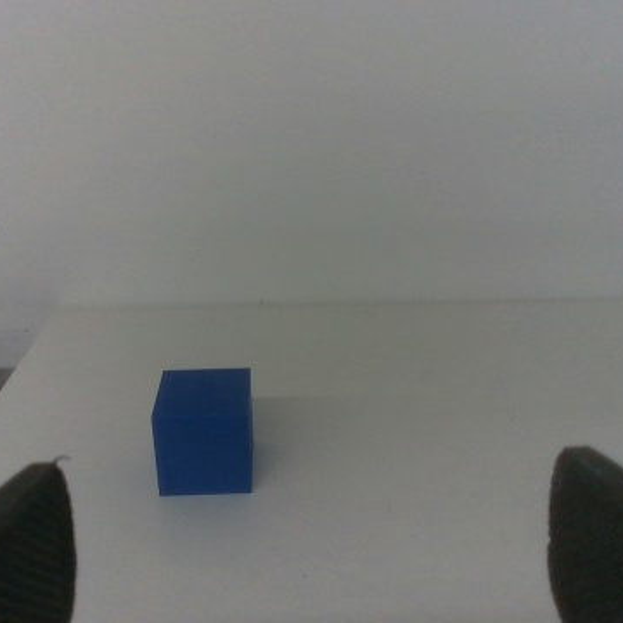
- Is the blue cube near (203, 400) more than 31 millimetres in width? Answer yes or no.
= Yes
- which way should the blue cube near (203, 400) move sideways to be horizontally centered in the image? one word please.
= right
